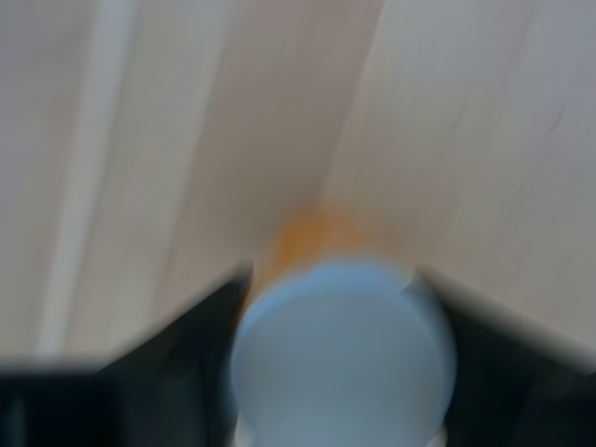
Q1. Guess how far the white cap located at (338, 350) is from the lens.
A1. 77 mm

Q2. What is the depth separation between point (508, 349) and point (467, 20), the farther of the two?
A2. 64 mm

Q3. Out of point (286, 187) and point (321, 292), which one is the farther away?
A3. Point (286, 187)

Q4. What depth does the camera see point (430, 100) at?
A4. 136 mm

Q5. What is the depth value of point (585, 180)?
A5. 138 mm

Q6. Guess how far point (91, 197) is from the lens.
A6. 152 mm

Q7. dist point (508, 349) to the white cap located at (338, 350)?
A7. 30 mm

